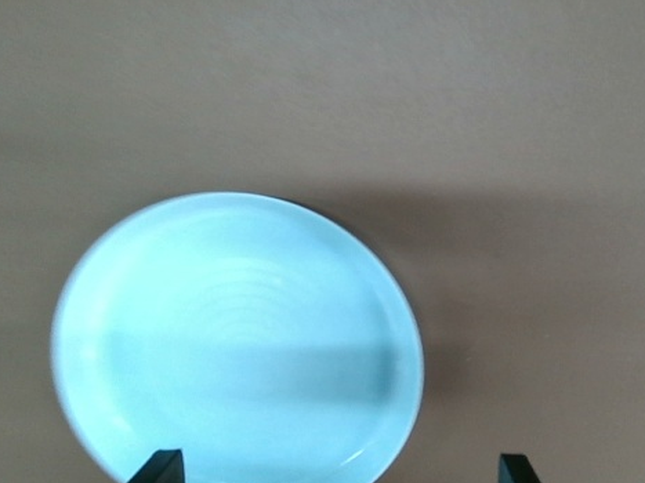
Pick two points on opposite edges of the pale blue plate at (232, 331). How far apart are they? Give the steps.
Physical span ≈ 19.0 cm
Opposite edges: (72, 273), (404, 442)
Span in pixels = √((404 - 72)² + (442 - 273)²) = 373 px
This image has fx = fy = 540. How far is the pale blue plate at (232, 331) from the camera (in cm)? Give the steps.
Depth = focal length × physical span / span in pixels = 540 × 19.0 / 373 = 27.5 cm
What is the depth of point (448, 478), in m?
0.31
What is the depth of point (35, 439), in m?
0.30
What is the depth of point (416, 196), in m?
0.27
